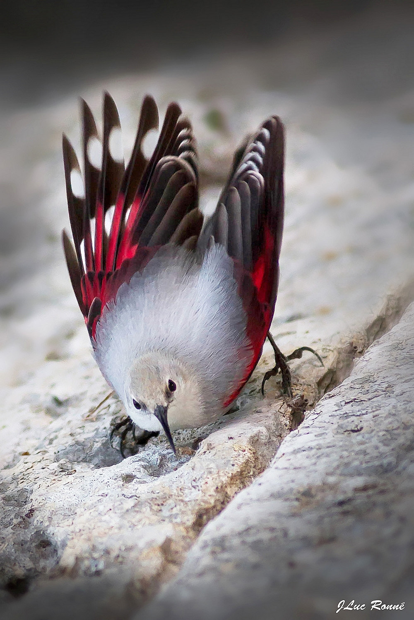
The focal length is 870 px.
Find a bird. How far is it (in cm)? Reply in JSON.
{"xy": [174, 266], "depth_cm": 25.7}
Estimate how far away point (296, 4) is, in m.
0.261
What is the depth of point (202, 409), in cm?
24.5
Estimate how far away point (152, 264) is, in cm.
25.6
